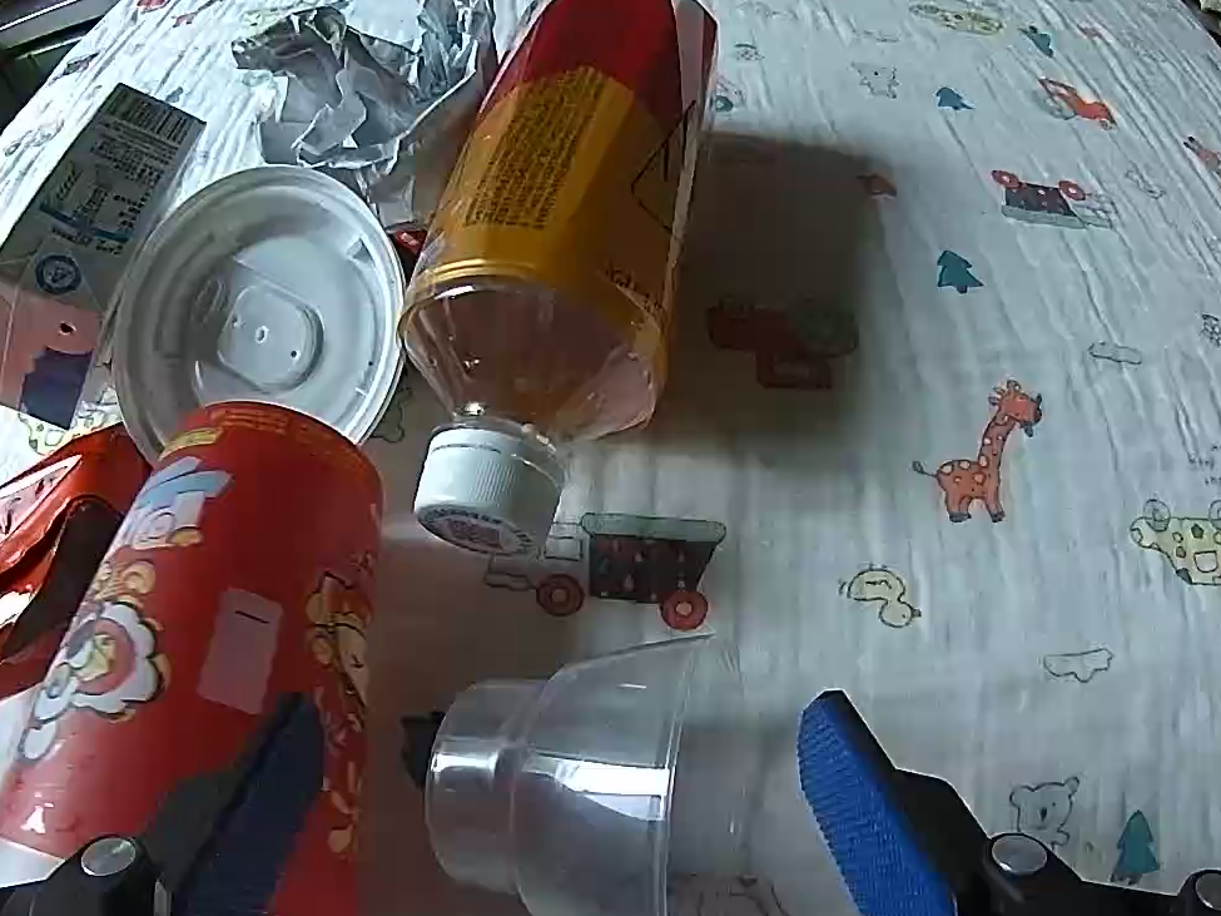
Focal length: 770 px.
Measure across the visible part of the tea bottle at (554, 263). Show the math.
Physical span ≈ 5.8 cm
Opposite edges: (427, 243), (676, 282)
Apparent span = √((676 − 427)² + (282 − 243)²) = 252 px
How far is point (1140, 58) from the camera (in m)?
0.278
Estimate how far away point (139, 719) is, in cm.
10.9
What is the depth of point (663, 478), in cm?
20.0
